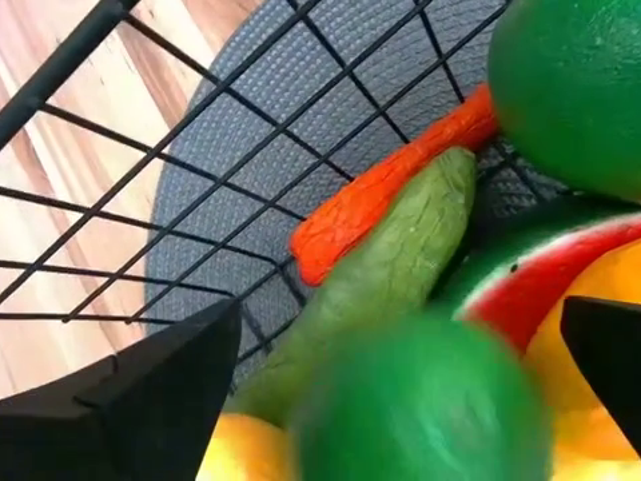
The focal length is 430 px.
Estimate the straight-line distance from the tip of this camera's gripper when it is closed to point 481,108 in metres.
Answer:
0.100

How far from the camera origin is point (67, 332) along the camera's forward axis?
0.268 meters

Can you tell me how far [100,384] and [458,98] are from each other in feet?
0.554

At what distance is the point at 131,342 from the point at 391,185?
6.88 inches

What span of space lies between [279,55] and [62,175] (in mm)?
155

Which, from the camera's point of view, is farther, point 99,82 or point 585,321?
point 99,82

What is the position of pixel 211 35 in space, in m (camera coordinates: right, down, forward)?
(-0.057, -0.109, 0.234)

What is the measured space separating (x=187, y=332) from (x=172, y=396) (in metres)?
0.013

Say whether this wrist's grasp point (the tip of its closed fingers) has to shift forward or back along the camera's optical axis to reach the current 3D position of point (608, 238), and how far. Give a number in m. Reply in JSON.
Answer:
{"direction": "forward", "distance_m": 0.022}

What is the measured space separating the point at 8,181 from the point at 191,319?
26.3 cm

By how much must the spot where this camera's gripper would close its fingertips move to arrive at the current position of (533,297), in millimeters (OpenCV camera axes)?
(50, 1, 31)

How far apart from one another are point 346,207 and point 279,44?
0.099 meters

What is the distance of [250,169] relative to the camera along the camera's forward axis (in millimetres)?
222

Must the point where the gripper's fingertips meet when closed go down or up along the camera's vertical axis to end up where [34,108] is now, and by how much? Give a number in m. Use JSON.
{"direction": "up", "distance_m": 0.047}

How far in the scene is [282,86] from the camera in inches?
8.50

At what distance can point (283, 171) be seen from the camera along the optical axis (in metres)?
0.215

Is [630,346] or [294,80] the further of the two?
[294,80]

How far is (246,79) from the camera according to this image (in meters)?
0.223

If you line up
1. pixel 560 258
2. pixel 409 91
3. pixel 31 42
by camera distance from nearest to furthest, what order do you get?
1. pixel 560 258
2. pixel 409 91
3. pixel 31 42

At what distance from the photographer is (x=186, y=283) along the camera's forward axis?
0.236 metres

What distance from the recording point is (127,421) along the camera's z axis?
0.226 ft

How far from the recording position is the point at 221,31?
0.231 meters

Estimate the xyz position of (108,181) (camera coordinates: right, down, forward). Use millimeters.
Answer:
(-120, -34, 259)

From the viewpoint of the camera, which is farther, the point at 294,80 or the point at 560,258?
the point at 294,80

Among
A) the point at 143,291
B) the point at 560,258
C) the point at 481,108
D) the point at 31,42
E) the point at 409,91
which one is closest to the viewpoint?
the point at 560,258

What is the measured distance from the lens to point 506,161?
0.174 m

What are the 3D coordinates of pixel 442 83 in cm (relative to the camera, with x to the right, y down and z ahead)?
(5.4, -6.9, 18.5)
